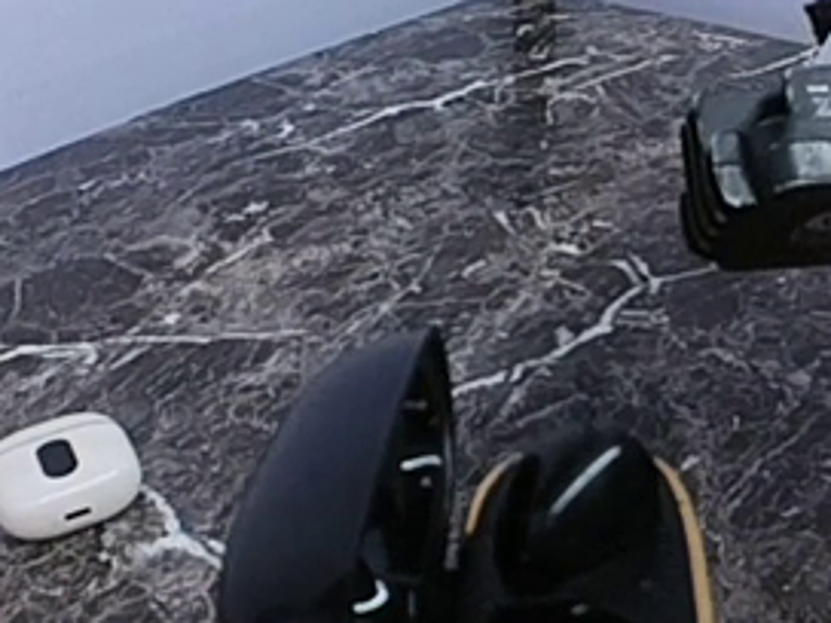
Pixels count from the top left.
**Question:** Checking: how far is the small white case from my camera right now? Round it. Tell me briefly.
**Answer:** That's 0.30 m.

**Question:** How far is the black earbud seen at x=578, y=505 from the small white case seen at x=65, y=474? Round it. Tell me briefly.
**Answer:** That's roughly 0.27 m.

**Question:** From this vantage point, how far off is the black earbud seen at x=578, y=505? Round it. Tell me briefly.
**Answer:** Its depth is about 0.09 m.

